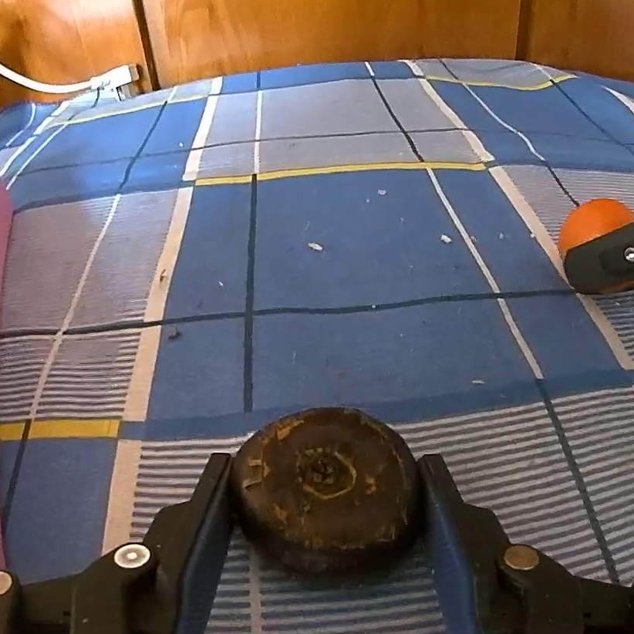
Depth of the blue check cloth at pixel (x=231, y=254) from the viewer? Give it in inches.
That's 7.9 in.
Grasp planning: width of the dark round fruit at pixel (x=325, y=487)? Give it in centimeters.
Just about 4.2 cm.
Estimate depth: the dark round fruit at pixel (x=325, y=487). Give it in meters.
Roughly 0.099 m from the viewpoint.
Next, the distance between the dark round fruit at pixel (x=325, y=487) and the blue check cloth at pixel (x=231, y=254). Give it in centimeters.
Approximately 13.0 cm.
